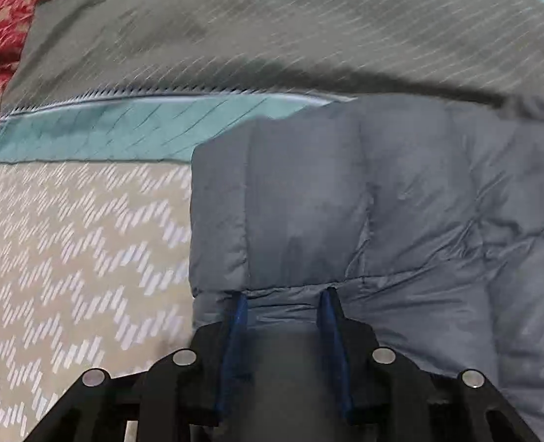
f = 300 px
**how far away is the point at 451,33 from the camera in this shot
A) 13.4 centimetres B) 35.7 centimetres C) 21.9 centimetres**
C

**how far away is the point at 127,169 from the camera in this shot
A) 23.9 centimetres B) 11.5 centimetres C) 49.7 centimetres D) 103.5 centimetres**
A

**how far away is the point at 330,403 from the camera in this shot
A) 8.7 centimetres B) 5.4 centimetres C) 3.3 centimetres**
A

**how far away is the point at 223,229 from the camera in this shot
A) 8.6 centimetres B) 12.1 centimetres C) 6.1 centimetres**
B

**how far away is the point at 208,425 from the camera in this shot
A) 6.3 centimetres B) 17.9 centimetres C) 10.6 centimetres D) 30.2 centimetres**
A

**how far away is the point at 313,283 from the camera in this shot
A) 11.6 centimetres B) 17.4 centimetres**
A

